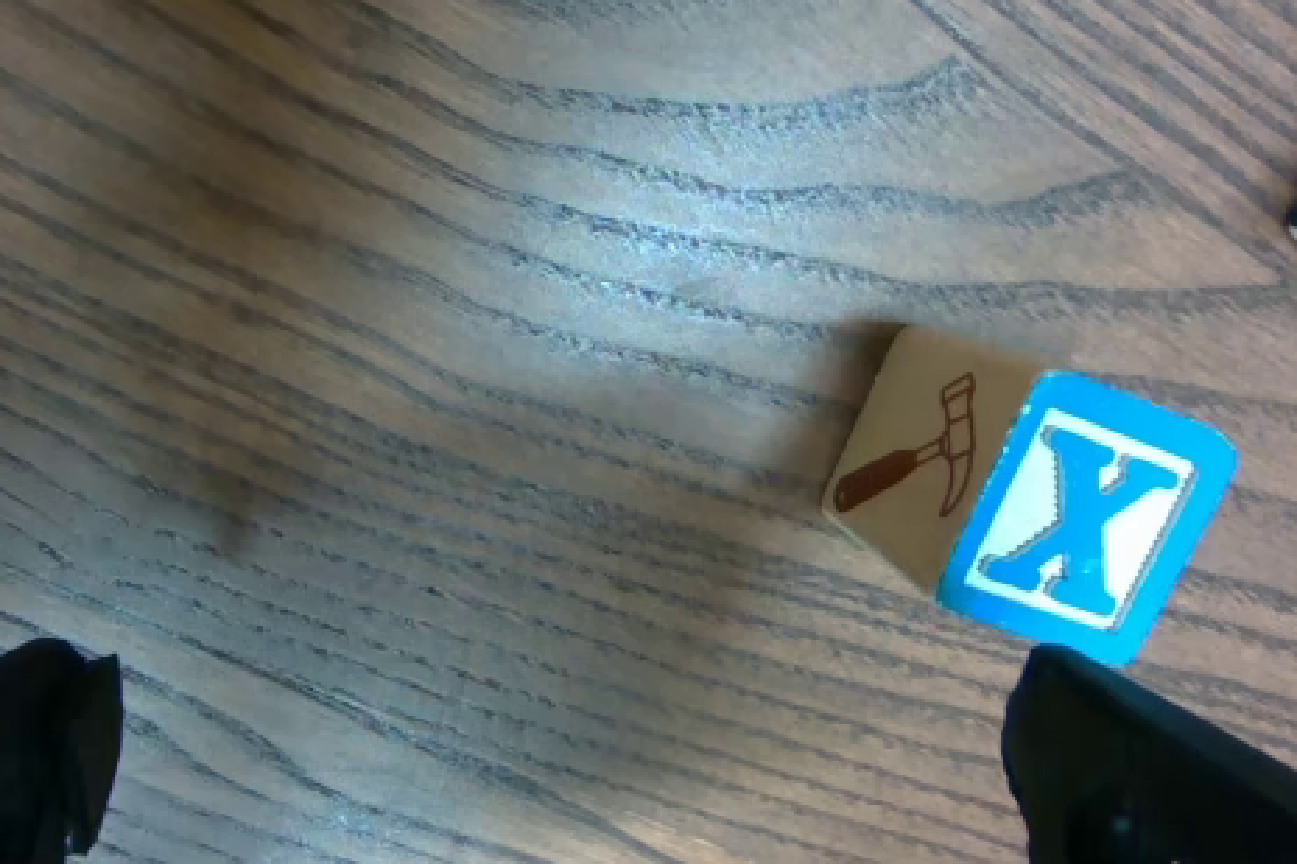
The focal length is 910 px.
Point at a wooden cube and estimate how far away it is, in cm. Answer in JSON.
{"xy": [1024, 485], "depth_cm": 10.5}
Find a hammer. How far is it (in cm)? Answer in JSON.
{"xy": [865, 485], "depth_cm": 12.6}
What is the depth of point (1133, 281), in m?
0.14
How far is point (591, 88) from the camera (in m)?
0.12
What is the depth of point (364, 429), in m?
0.12
